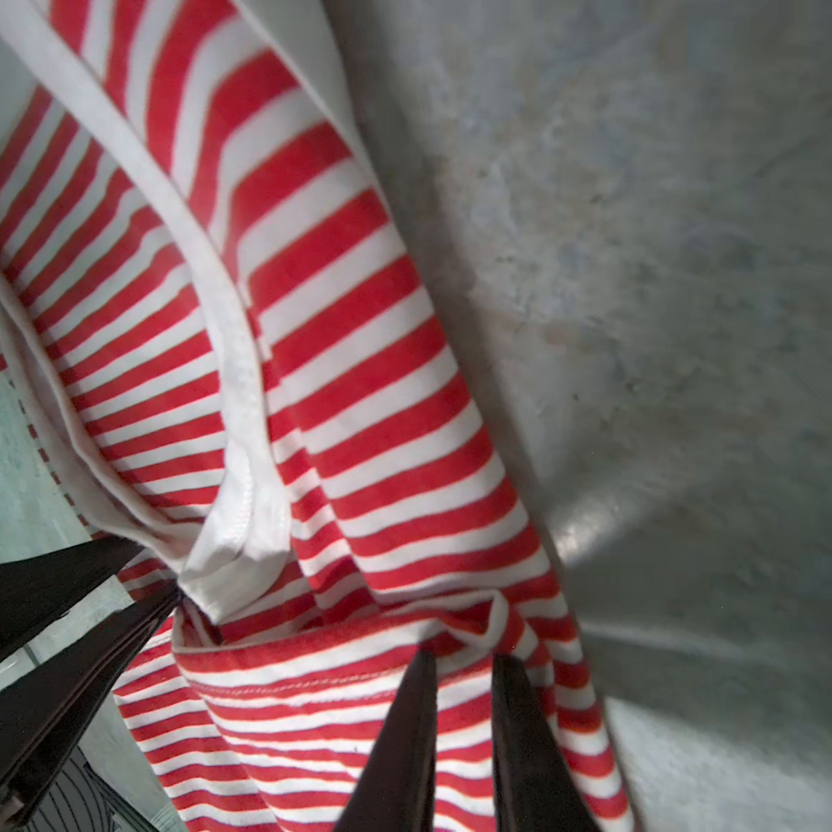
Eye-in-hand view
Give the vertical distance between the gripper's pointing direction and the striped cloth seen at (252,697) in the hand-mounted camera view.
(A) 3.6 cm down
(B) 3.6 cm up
(A) 3.6 cm down
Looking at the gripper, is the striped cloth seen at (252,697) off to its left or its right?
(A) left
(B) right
(A) left
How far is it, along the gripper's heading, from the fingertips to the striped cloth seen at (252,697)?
2.0 cm
